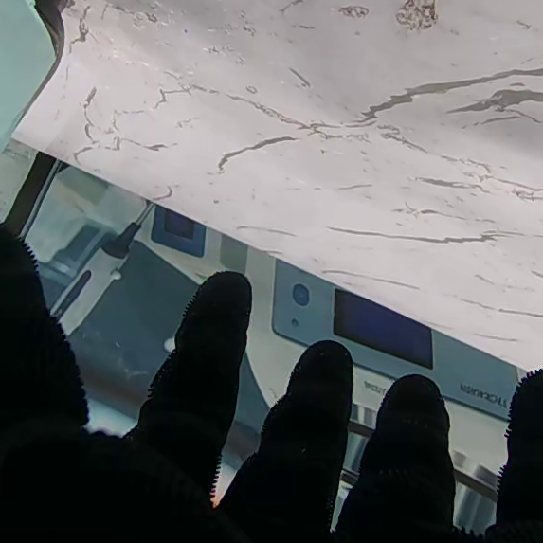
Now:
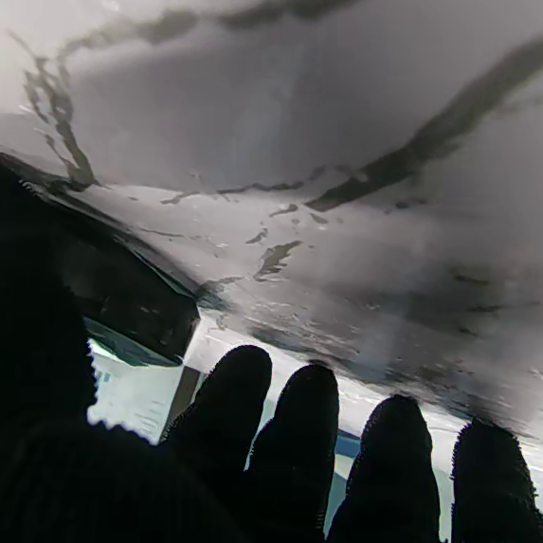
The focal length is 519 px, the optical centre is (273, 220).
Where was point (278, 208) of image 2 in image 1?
out of view
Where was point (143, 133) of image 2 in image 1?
out of view
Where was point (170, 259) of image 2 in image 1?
out of view
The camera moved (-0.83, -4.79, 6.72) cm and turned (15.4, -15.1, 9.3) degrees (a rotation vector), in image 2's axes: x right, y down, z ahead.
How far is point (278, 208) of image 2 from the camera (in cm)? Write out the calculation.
Same point in image 1: out of view, so can't triangulate
Estimated depth ~ 7.0 cm
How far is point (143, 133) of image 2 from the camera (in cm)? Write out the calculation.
Same point in image 1: out of view, so can't triangulate
Estimated depth ~ 6.7 cm
